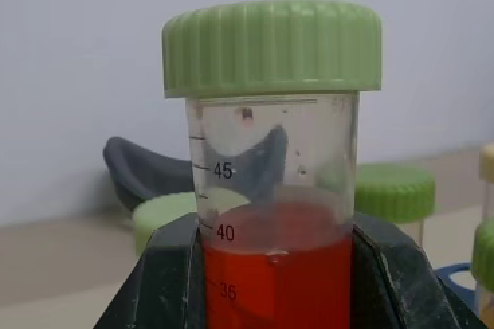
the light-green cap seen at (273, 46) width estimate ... 0.01 meters
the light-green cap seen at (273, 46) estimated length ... 0.03 meters
